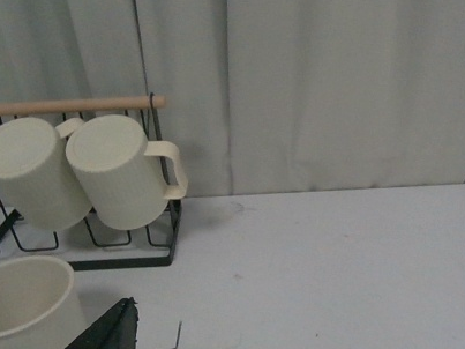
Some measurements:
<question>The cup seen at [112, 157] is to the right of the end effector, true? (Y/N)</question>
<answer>N</answer>
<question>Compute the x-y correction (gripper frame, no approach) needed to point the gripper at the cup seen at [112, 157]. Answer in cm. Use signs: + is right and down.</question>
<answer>-15.3, 11.0</answer>
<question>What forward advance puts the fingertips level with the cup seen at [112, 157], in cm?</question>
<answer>30.7</answer>
